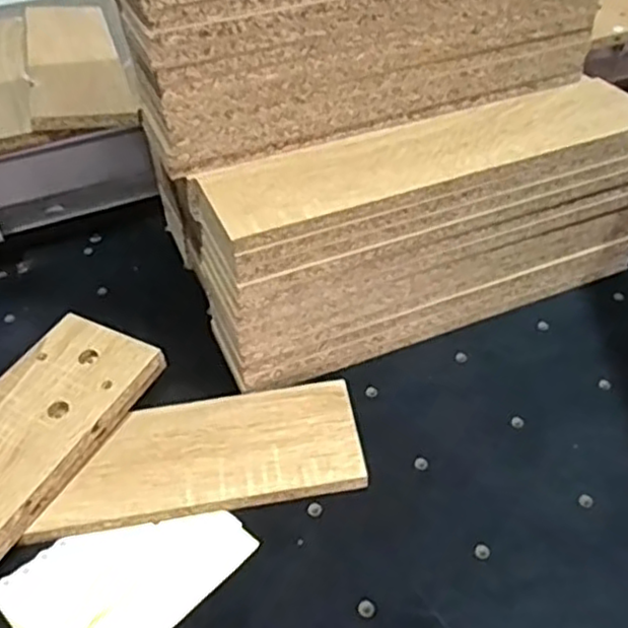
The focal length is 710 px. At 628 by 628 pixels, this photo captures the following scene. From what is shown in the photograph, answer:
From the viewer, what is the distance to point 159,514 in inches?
18.94

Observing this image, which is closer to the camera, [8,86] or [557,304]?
[557,304]

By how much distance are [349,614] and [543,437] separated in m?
0.19

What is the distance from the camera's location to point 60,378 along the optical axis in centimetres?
53.4

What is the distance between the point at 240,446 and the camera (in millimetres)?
514

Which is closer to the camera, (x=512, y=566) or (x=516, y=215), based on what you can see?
(x=512, y=566)

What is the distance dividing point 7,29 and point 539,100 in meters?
0.64

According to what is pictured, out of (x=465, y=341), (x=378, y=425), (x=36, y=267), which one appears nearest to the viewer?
(x=378, y=425)

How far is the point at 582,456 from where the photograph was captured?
0.51 m

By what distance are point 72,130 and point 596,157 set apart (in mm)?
459

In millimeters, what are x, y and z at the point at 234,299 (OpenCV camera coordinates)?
(-56, -10, 506)

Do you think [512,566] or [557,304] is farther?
[557,304]

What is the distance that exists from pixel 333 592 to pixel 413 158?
0.31 m

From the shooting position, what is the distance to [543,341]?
23.19 inches

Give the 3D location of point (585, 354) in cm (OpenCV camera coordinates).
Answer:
(22.1, 3.3, 57.4)

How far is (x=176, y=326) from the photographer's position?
63.9cm

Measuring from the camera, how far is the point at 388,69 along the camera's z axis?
1.805ft

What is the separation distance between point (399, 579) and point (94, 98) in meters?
0.51

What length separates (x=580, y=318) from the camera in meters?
0.61

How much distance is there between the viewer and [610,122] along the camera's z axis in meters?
0.57

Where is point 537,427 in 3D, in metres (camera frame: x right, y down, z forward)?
(0.164, 0.084, 0.524)

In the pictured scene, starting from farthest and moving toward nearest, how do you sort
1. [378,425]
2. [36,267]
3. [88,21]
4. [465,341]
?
1. [88,21]
2. [36,267]
3. [465,341]
4. [378,425]

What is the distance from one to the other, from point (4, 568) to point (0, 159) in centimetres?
36.6
